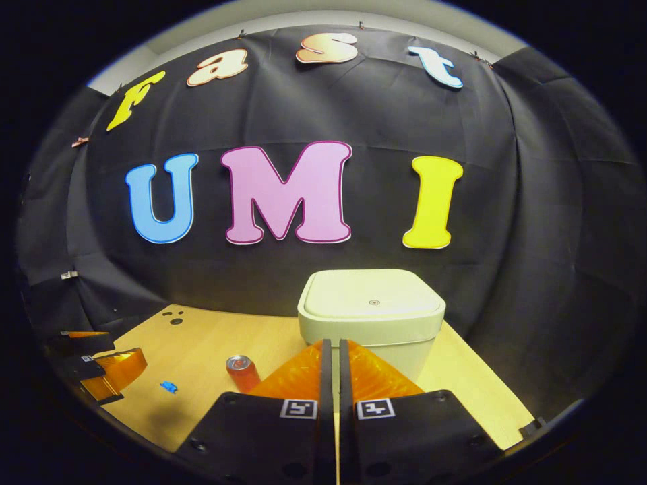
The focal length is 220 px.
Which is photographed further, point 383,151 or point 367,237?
point 367,237

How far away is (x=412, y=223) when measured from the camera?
1.874ft

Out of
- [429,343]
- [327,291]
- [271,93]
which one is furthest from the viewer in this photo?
[271,93]

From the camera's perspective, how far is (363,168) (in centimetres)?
53.1

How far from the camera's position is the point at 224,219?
58.2 centimetres

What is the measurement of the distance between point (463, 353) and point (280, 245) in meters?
0.607

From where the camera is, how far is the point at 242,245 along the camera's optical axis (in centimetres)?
60.9

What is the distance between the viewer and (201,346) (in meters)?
0.514

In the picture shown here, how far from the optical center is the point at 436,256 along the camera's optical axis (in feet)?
1.965

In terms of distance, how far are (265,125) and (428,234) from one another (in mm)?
577

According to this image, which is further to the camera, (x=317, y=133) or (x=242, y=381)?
(x=317, y=133)

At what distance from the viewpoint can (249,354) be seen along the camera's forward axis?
1.649 feet

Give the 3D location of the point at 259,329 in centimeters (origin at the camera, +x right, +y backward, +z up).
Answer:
(-21.6, -64.3, -32.4)

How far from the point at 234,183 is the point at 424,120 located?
1.868 ft

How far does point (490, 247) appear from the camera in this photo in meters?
0.577

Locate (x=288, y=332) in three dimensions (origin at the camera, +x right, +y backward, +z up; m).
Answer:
(-0.113, -0.629, -0.321)

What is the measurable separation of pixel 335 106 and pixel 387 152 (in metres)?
0.207
